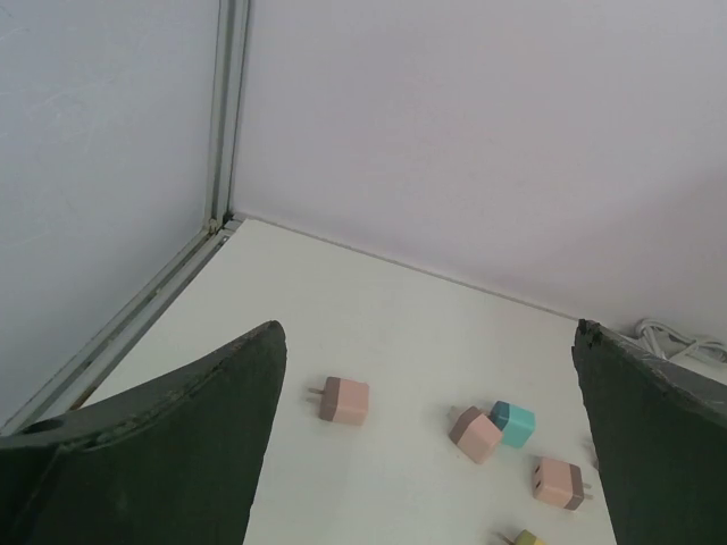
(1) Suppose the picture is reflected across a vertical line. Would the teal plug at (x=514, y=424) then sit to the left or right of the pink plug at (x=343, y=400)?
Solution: left
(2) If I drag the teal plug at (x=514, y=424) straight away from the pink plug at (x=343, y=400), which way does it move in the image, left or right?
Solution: right
